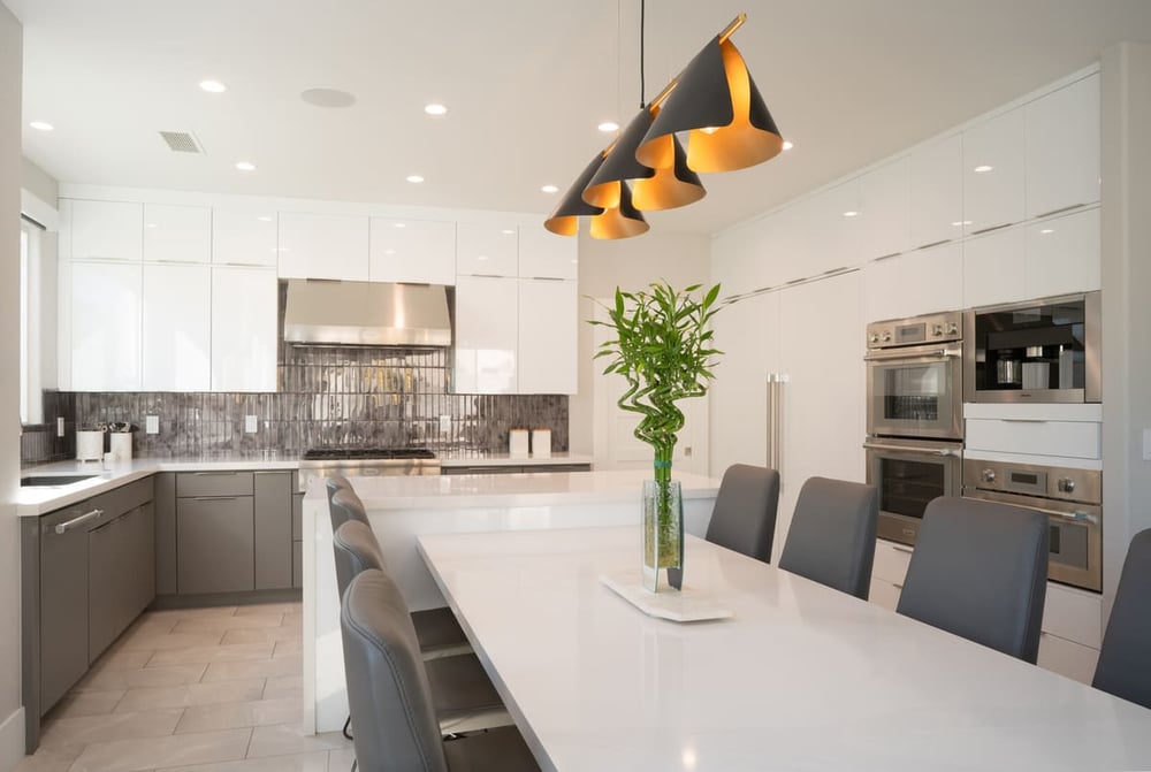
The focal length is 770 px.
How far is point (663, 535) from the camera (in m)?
1.88
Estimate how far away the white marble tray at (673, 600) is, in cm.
181.4
